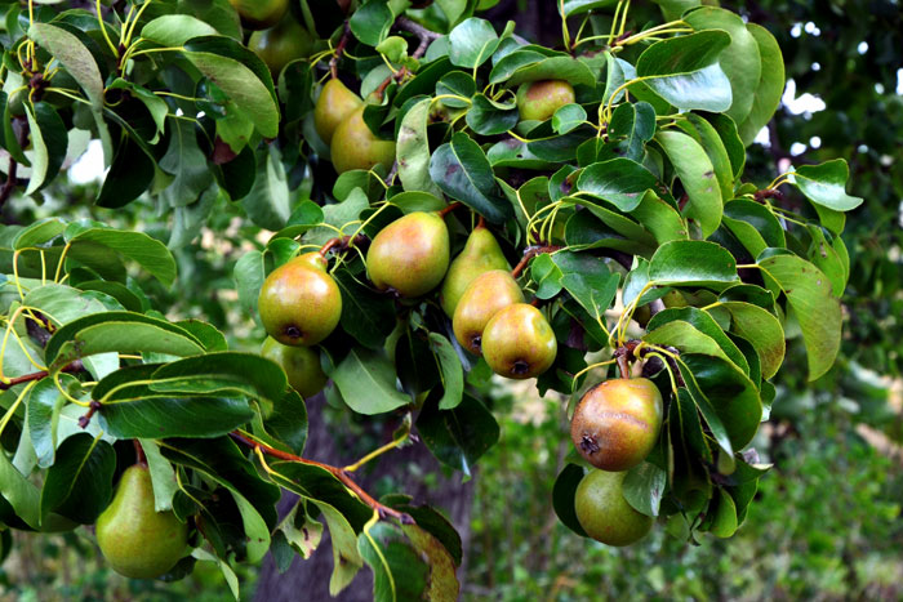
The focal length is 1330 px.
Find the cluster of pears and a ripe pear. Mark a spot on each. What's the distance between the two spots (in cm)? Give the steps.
Cluster of pears: pixel (613, 454), depth: about 85.8 cm
Ripe pear: pixel (139, 530), depth: about 93.4 cm
Difference across the image: about 32.9 cm
Depth difference = 93.4 - 85.8 = 7.6 cm
Distance = sqrt(difference across the image^2 + depth difference^2) = sqrt(32.9^2 + 7.6^2) = 33.8 cm
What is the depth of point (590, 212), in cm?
95.1
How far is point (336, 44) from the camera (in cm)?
122.1
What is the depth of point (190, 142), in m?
1.185
